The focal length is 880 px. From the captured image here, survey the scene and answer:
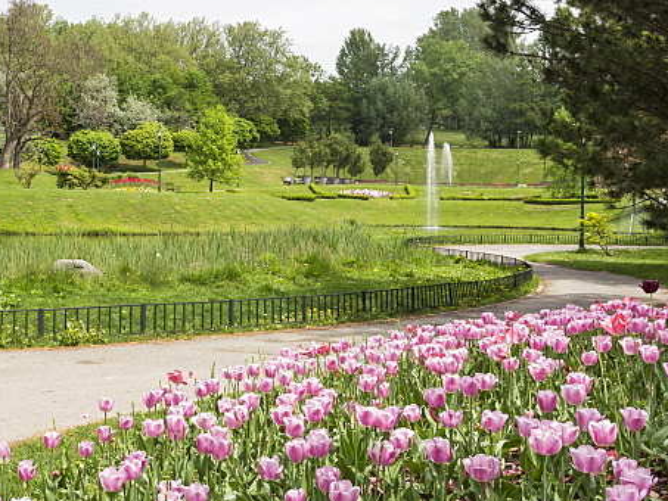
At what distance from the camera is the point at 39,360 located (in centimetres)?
1124

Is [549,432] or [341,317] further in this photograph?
[341,317]

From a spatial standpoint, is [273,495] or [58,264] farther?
[58,264]

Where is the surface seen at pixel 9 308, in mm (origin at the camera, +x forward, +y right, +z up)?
(13457, -5103, -925)

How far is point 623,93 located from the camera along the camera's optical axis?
1338 centimetres

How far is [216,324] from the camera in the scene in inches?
547

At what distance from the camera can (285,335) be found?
13.5 m

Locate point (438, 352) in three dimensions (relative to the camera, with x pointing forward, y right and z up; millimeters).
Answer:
(4988, 556, -553)

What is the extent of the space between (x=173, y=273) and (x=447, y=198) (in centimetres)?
4583

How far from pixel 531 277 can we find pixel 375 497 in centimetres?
1949

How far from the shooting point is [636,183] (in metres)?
13.7

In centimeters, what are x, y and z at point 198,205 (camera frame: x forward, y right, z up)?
(4209, -659, 218)

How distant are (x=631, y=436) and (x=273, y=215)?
41.0 metres

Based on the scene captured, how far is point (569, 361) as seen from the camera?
18.2 ft

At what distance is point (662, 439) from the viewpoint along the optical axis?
13.4ft

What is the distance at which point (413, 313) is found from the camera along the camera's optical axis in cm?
1638

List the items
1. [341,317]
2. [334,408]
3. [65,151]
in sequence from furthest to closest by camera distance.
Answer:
[65,151] → [341,317] → [334,408]

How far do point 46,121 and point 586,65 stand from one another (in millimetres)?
55572

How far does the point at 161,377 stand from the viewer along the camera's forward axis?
9.88m

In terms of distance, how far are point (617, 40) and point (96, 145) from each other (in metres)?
55.9

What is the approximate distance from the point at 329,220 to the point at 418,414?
4042 cm

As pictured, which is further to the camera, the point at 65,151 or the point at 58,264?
the point at 65,151

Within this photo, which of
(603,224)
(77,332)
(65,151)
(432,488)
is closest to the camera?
(432,488)
